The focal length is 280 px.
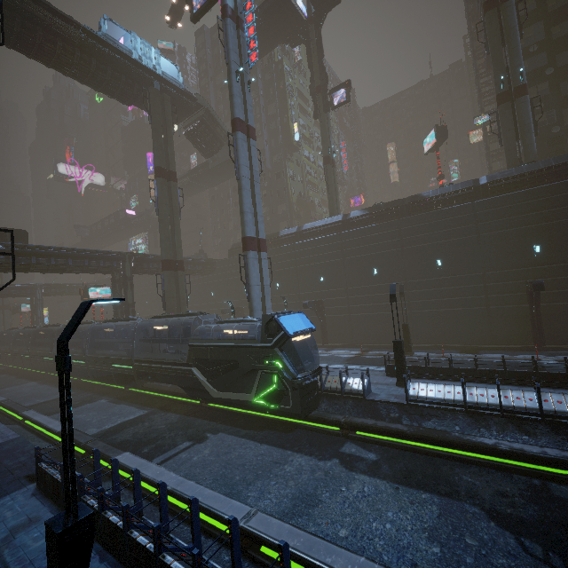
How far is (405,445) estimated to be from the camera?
11.3 m

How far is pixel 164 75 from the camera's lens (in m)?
30.9

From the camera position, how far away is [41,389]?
28141 millimetres

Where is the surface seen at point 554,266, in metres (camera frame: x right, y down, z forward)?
(19.92, -1.28, 20.94)

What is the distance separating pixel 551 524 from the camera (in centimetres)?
734

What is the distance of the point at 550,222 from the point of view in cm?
2105

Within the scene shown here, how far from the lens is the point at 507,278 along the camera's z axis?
22500mm

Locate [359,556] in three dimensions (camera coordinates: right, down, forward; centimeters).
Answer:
(165, 593, 619)

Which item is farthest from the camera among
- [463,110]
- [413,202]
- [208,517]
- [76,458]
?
[463,110]

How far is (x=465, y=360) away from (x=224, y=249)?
4505 cm

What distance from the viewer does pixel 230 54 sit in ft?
70.6

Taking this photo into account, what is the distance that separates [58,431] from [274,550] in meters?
14.1

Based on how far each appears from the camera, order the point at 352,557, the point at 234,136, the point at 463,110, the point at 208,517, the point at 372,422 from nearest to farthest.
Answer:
1. the point at 352,557
2. the point at 208,517
3. the point at 372,422
4. the point at 234,136
5. the point at 463,110

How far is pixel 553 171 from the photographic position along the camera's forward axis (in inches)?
843

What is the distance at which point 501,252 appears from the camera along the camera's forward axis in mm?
22844

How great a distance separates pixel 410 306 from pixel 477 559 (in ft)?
71.5

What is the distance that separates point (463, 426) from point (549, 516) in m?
4.09

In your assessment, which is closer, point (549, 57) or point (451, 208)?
point (451, 208)

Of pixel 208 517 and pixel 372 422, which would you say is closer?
pixel 208 517

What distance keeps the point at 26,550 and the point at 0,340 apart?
2132 inches

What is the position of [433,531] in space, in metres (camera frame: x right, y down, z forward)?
(3.94, 6.51, 7.48)

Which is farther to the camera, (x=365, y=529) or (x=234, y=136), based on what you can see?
(x=234, y=136)

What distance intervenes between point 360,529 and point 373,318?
2218cm
